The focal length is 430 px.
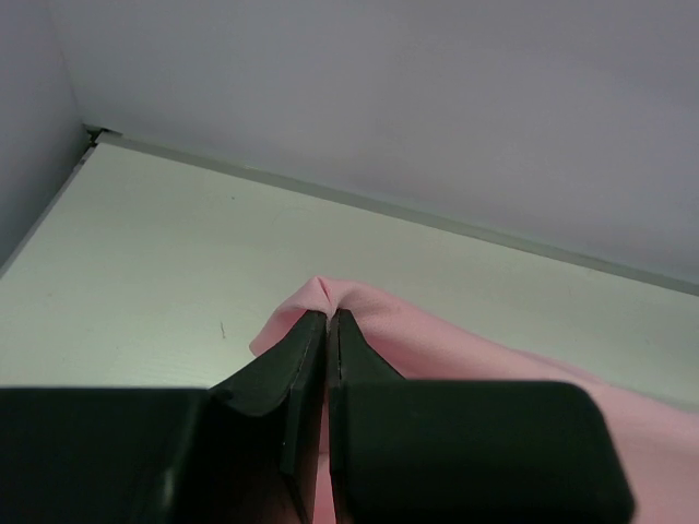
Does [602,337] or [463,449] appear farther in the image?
[602,337]

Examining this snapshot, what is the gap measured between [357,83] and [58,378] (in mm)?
368

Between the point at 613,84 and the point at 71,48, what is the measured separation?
528mm

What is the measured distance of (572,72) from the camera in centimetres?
38.4

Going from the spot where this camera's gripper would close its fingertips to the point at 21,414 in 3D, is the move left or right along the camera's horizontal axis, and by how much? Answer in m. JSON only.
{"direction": "left", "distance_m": 0.020}

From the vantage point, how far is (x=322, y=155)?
49.4 centimetres

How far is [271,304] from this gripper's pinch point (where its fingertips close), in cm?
26.6

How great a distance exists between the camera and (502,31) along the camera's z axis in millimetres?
364

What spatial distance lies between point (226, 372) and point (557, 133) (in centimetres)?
39.8

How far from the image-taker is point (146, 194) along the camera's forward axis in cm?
44.7

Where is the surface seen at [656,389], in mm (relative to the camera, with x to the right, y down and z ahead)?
(335, 130, 453)

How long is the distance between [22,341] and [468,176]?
46.0 centimetres

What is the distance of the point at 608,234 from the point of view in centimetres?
53.6

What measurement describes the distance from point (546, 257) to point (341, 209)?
0.886 feet

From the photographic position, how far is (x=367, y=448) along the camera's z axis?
0.03m

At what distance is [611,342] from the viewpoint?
18.74 inches

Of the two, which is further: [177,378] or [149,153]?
[149,153]

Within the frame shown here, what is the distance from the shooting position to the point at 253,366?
0.09 metres

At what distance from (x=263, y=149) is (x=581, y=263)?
1.396 ft

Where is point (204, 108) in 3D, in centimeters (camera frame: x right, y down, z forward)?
(-15.3, -17.5, 46.4)

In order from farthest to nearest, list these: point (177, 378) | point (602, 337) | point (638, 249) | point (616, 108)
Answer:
point (638, 249)
point (602, 337)
point (616, 108)
point (177, 378)

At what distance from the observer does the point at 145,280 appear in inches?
15.44

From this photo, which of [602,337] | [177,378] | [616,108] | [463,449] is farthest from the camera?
[602,337]

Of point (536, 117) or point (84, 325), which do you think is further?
point (536, 117)

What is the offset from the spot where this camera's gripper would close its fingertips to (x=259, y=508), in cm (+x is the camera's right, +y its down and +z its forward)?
(-0.5, 1.3, -9.6)

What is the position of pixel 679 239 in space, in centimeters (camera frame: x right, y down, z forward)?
(42.0, -3.6, 52.9)

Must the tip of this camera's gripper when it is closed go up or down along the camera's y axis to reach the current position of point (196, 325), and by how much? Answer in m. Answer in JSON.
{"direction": "down", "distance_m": 0.034}
